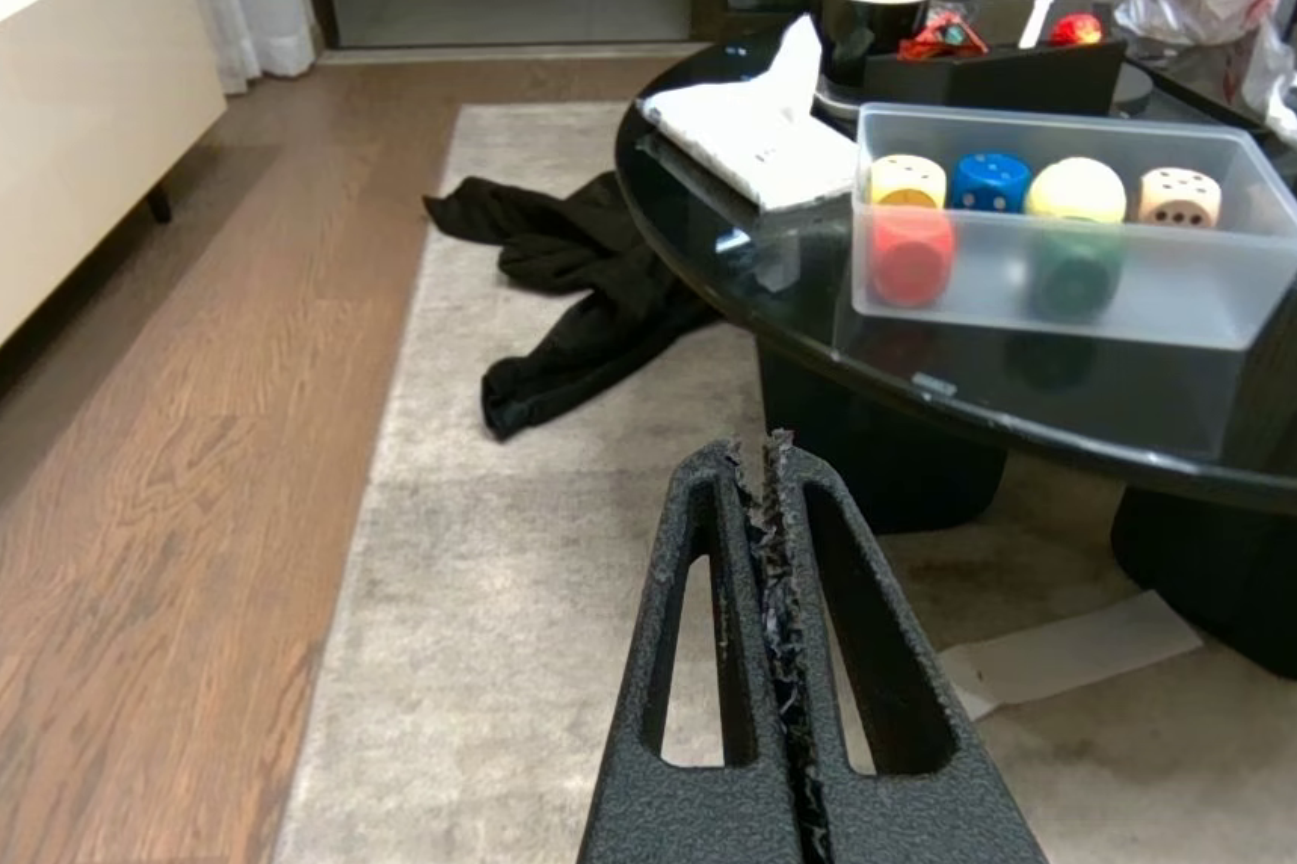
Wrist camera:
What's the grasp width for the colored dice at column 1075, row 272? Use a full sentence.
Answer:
Edge to edge, the colored dice at column 1075, row 272 spans 2.0 in.
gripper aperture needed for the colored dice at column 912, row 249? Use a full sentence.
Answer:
A grasp on the colored dice at column 912, row 249 requires a jaw opening of about 1.9 in.
